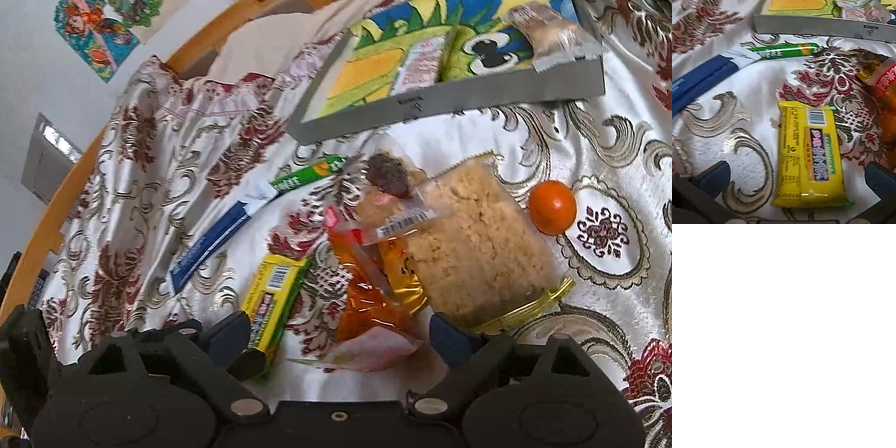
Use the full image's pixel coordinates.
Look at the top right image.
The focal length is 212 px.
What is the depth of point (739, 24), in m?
0.316
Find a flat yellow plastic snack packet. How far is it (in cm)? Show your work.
Position in the image: (810, 156)
Endpoints: (778, 153), (841, 157)
Apparent size = sqrt((841 - 778)^2 + (157 - 153)^2) = 63 px
Physical size ≈ 5.2 cm
Distance from the camera = focal length * physical size / apparent size = 212 * 5.2 / 63 = 17.5 cm
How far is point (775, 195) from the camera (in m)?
0.149
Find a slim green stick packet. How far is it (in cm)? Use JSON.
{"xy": [784, 51], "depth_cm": 27.0}
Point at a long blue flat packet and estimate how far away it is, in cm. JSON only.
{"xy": [682, 96], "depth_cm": 18.6}
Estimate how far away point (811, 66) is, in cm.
24.8
